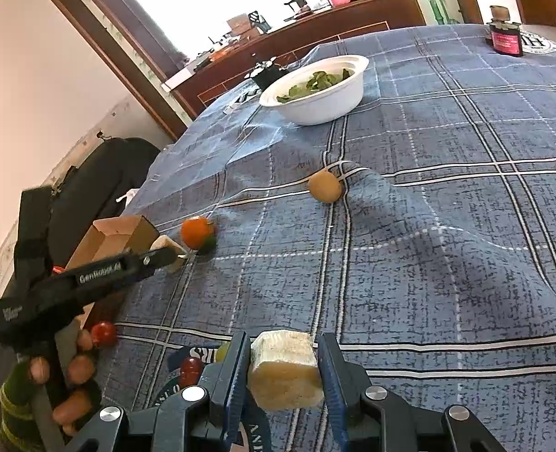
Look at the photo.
1. Give the depth of the point at (318, 307) relative to the camera. Answer in cm.
17.4 cm
2. From where the camera sits, does the point at (209, 299) lie nearer than the point at (503, 256)? (yes/no)
no
3. Need the closer of the point at (310, 433) and the point at (328, 262) to the camera.
the point at (310, 433)
4. How far is the point at (272, 300) from where the picture was taken? Answer in cm.
19.5 cm
5. Could you tell me how far apart the point at (328, 262) and the point at (318, 307) really are? Answer in cm.
3.5 cm
